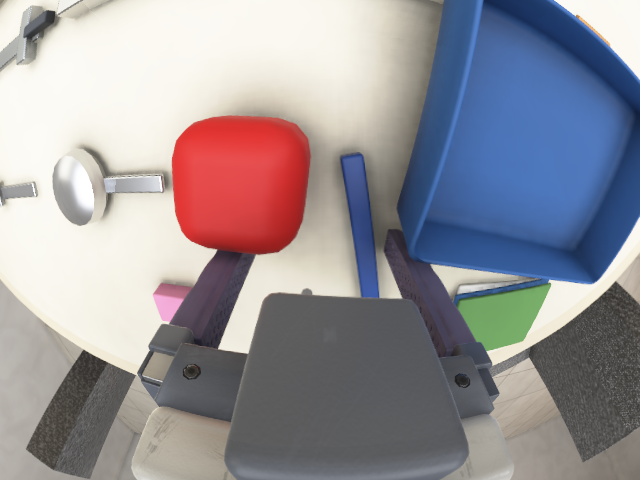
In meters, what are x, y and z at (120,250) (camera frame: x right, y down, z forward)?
(-0.166, 0.009, 0.176)

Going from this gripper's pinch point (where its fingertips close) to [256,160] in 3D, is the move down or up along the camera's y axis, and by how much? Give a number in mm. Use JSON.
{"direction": "up", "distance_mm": 26}

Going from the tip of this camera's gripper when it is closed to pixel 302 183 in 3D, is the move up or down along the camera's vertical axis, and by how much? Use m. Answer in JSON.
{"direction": "up", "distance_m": 0.020}

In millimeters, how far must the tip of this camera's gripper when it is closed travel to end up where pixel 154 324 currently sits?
192

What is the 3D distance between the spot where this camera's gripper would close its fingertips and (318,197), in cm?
2.6

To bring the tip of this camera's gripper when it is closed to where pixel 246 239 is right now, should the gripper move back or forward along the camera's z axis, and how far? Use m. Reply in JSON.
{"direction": "back", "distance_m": 0.062}

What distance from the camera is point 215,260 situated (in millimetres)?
116

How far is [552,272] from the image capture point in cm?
12.8

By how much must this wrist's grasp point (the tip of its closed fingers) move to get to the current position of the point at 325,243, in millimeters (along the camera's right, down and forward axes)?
(1, 5, 3)

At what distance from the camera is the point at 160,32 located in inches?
4.12

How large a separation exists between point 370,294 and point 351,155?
9.5 centimetres

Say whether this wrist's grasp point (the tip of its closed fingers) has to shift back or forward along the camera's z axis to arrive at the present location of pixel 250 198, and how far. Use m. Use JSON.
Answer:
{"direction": "back", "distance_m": 0.072}

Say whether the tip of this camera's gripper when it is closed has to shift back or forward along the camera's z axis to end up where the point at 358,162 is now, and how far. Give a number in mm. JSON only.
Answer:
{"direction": "back", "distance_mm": 31}

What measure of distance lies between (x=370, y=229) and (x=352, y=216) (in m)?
0.014

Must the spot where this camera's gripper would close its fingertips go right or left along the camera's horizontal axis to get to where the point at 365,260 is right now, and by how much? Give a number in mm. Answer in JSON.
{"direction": "right", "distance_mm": 26}

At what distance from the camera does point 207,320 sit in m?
0.082

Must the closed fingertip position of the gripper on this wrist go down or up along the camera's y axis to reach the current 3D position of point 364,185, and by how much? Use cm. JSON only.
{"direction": "up", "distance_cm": 2.8}

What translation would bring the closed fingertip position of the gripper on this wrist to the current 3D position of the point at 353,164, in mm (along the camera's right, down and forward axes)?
(16, -38, -31)

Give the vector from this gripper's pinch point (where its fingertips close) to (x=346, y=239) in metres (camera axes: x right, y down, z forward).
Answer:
(0.015, 0.002, 0.002)
